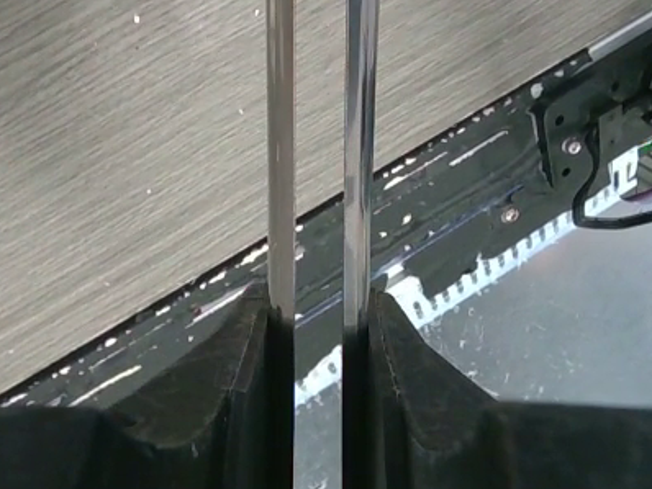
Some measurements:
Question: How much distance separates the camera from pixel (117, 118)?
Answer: The depth of pixel (117, 118) is 26.8 cm.

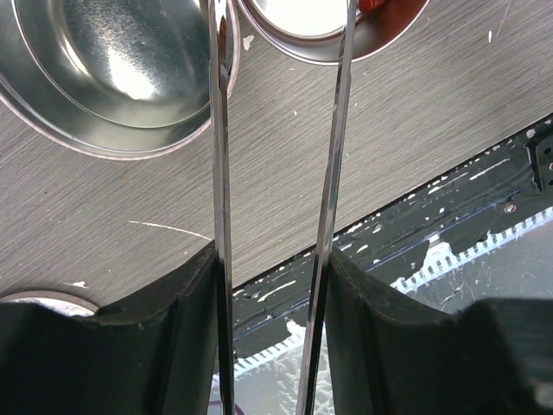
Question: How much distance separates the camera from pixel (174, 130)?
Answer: The depth of pixel (174, 130) is 24.1 cm.

